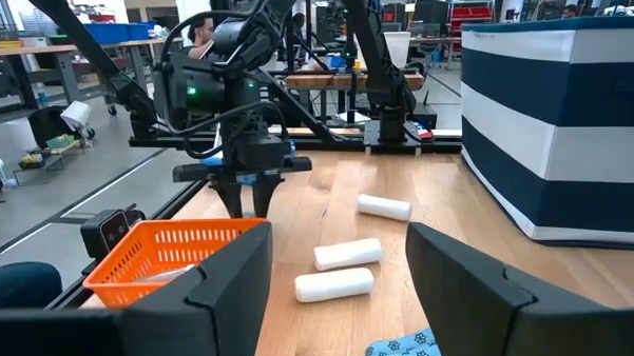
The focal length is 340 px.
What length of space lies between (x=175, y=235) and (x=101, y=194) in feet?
8.681

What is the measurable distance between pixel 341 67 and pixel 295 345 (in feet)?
6.601

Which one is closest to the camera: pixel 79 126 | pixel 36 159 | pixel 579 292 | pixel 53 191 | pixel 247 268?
pixel 247 268

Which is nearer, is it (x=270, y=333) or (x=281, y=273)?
(x=270, y=333)

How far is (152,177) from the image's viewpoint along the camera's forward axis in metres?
2.857

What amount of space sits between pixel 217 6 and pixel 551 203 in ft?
2.228

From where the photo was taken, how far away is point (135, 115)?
0.828 m

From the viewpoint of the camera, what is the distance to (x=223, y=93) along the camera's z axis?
1.286ft

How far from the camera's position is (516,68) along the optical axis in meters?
0.411

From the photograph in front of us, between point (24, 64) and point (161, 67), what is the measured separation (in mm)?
4233

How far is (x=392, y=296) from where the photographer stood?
1.146ft

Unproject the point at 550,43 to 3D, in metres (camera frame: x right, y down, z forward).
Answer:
(0.234, -0.135, 0.345)

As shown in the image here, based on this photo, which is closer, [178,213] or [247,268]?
[247,268]

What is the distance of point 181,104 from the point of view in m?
0.353

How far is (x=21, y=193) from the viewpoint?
2.617 metres

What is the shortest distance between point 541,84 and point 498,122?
12.0cm

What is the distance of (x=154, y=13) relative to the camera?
465.1 centimetres

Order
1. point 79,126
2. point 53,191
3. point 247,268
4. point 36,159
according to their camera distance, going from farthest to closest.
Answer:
point 79,126 > point 36,159 > point 53,191 > point 247,268

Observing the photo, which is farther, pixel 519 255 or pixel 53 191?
pixel 53 191

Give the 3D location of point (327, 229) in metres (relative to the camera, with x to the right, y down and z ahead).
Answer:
(0.014, 0.070, 0.471)

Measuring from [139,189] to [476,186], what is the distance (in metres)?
2.637

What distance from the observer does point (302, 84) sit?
1.960 m

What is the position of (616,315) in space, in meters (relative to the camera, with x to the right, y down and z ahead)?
(0.037, 0.017, 0.043)
